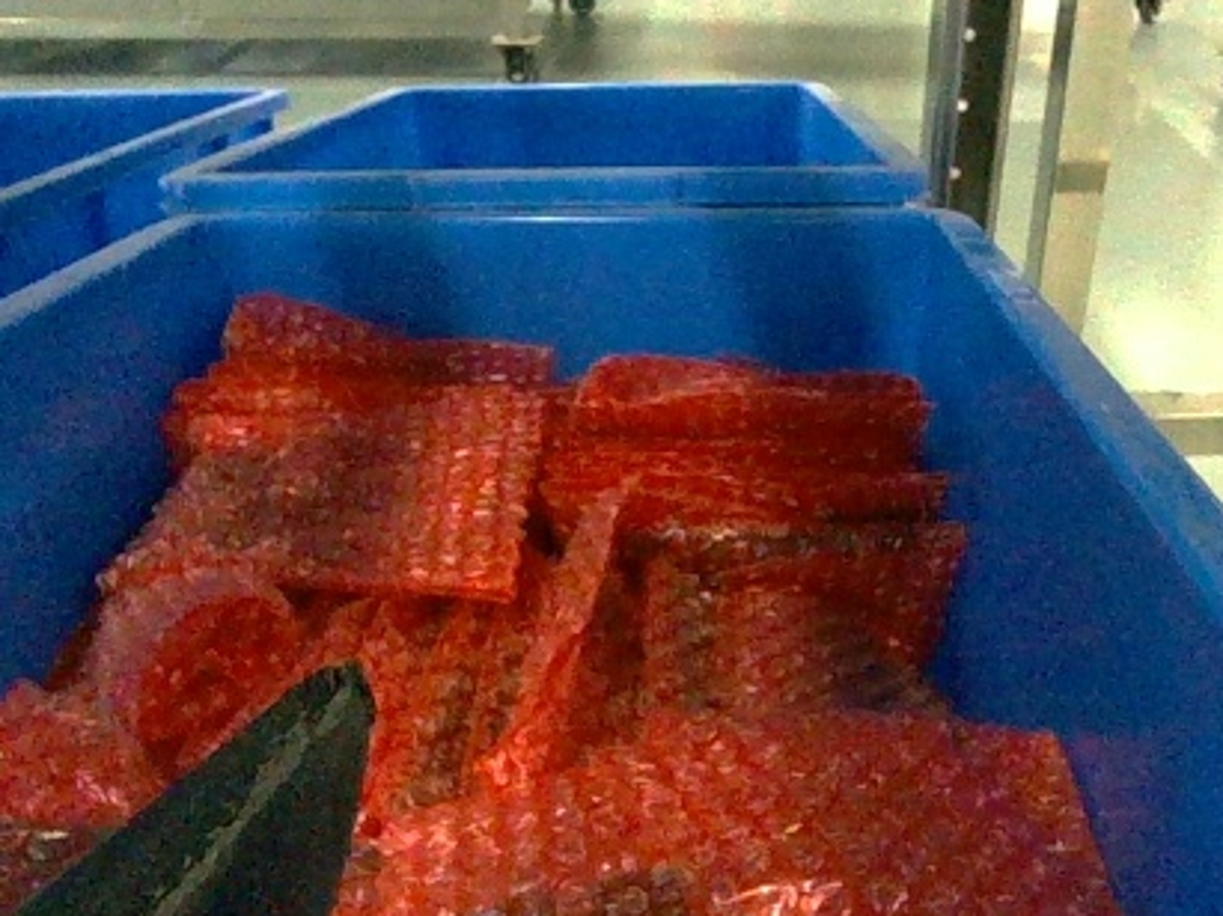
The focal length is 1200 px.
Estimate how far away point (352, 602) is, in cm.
36.7
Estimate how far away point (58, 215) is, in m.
0.614
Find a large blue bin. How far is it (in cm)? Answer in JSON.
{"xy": [614, 144], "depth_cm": 96.5}
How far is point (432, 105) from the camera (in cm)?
94.1
